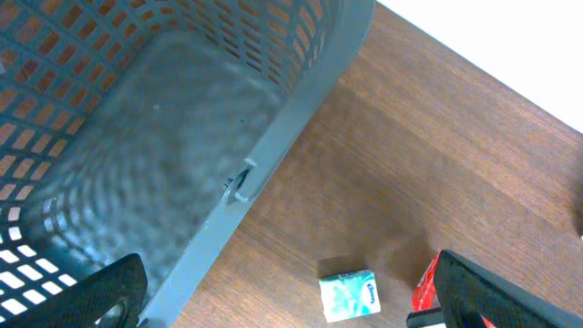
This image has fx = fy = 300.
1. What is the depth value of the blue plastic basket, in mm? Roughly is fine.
411 mm.
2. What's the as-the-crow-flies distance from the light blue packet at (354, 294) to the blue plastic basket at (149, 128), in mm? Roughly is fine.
361 mm.
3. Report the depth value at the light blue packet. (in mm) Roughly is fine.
396 mm.
